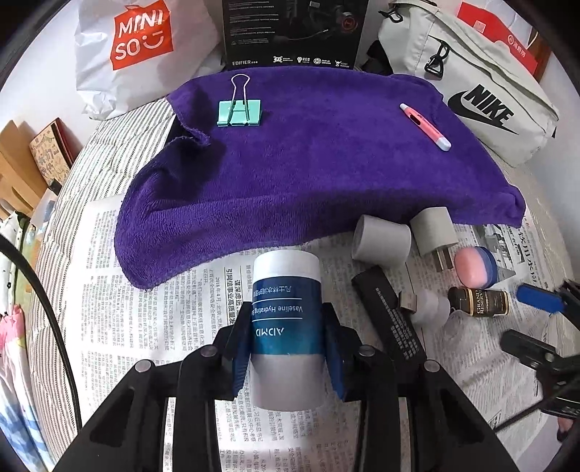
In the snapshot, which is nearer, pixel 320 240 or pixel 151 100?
pixel 320 240

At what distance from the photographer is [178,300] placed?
0.410ft

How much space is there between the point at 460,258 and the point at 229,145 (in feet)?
0.70

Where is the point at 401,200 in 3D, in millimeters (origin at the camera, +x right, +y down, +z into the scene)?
(71, -31, 122)

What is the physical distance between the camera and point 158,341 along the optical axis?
0.11m

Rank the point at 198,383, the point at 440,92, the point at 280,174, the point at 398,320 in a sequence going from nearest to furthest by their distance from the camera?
1. the point at 198,383
2. the point at 398,320
3. the point at 280,174
4. the point at 440,92

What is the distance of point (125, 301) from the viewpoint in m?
0.12

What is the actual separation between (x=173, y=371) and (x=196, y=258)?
0.07 metres

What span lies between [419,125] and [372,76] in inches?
3.46

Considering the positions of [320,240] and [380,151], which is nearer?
[320,240]

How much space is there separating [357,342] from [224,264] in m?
0.09

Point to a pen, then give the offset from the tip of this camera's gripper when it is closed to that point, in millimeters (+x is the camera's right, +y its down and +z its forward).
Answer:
(425,127), offset (167, -184, 67)

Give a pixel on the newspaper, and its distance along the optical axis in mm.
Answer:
(145,327), 115 mm

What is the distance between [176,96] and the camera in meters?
0.17

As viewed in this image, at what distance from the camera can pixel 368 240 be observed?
0.12m

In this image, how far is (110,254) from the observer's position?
0.436 ft

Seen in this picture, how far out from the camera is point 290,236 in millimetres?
134

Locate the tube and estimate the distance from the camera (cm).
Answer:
(286, 327), 8.9 cm

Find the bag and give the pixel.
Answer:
(481, 101)

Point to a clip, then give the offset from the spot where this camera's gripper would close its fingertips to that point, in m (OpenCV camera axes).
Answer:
(239, 112), offset (-0.045, -0.167, 0.048)

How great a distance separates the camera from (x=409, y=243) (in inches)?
4.60

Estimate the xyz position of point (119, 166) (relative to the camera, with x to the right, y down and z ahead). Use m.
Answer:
(-0.181, -0.092, 0.176)
